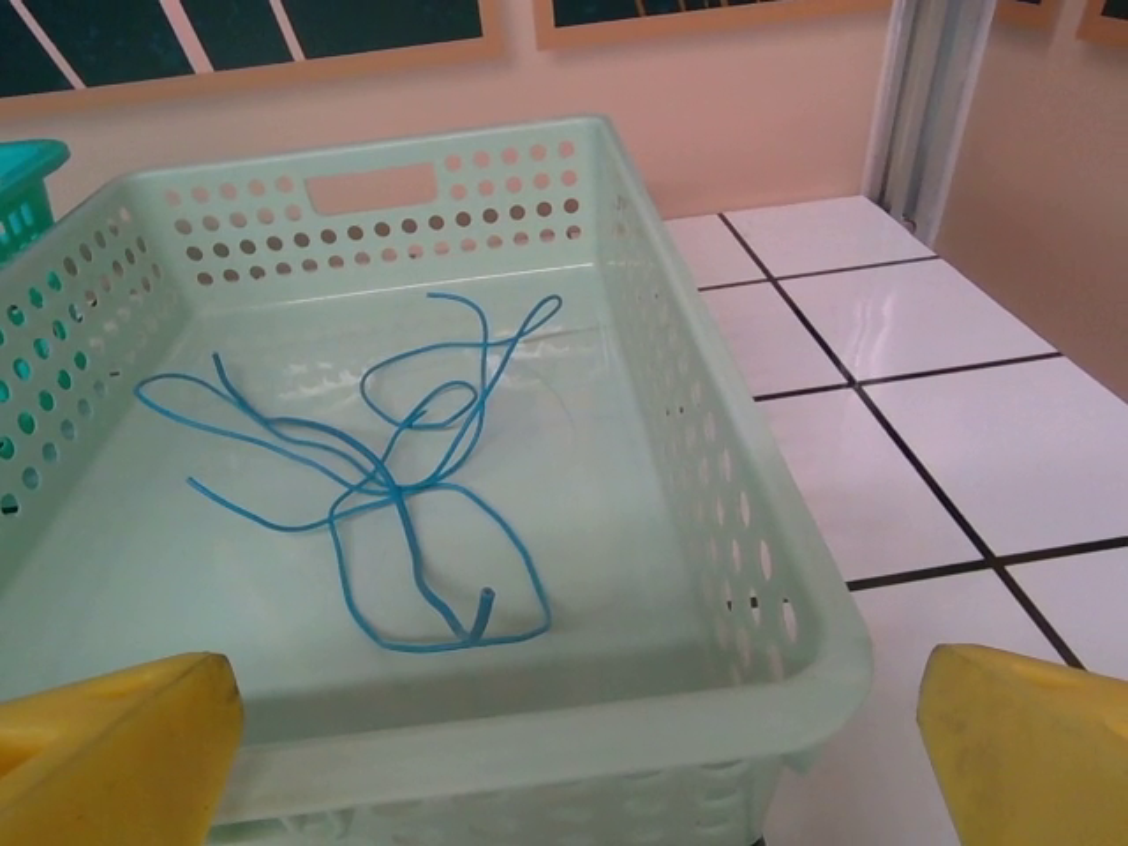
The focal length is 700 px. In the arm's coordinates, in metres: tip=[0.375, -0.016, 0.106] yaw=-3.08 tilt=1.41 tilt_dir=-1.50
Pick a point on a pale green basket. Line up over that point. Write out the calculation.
Pale green basket: pixel (774, 582)
Spot straight below the gripper: (590, 759)
Error right in the image ≈ 0.036 m
Error up in the image ≈ 0.038 m
Image right, in the arm's axes = (cos(yaw), sin(yaw)) = (cos(-3.08), sin(-3.08)) = (-0.998, -0.062)
Image up, in the arm's axes = (-sin(yaw), cos(yaw)) = (0.062, -0.998)
Move = error right × image right + error up × image up = 0.036 × (-0.998, -0.062) + 0.038 × (0.062, -0.998) = (-0.034, -0.040) m
New position = tip + move = (0.375, -0.016) + (-0.034, -0.040) = (0.341, -0.056) m
Length of the move = √((-0.034)² + (-0.040)²) = 0.052 m
Lined up already (within 0.02 m)? 0.052 ≥ 0.02, so no
